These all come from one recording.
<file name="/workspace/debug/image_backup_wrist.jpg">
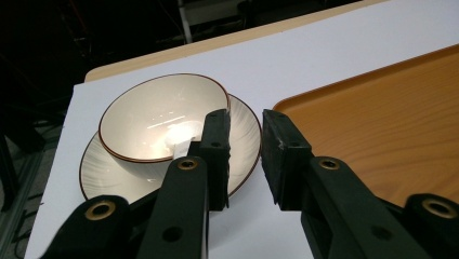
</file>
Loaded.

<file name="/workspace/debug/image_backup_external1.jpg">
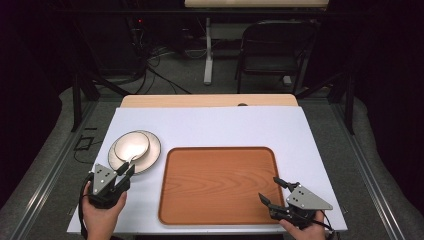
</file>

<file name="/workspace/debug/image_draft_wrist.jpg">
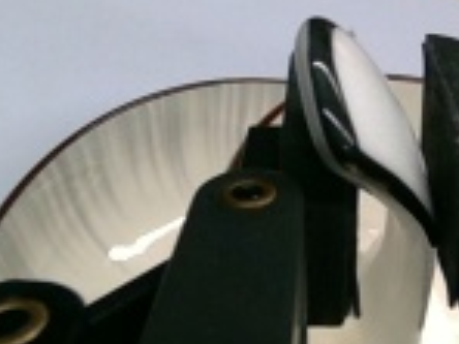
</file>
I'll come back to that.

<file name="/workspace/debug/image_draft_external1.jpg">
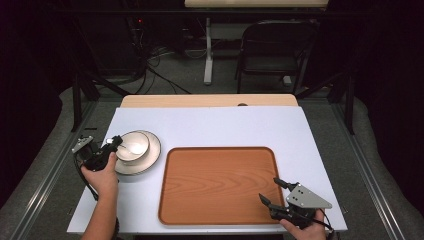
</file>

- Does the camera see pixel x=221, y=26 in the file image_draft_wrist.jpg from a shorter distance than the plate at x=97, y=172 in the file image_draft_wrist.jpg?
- No
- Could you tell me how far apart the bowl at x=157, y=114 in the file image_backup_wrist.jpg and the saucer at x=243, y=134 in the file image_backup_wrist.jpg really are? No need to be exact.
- 0.09 m
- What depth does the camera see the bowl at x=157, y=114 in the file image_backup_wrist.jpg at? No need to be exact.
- 0.25 m
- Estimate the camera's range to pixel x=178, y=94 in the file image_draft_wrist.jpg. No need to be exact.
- 0.19 m
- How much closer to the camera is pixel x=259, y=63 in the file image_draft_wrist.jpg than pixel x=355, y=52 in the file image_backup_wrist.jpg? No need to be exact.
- 0.12 m
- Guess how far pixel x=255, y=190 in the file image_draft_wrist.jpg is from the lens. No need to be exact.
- 0.08 m
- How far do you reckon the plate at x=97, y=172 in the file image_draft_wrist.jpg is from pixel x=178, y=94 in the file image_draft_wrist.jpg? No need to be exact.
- 0.03 m
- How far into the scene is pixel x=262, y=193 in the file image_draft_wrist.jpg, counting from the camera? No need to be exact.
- 0.08 m
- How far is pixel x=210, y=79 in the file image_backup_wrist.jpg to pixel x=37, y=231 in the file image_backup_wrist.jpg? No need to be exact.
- 0.21 m
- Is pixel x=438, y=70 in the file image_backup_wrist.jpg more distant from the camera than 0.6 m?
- No
